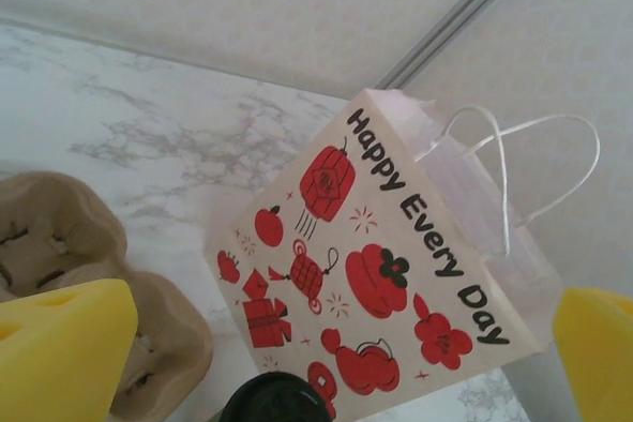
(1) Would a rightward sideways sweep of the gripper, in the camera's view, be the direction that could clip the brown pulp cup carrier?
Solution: no
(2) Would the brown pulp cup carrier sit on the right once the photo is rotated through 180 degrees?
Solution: yes
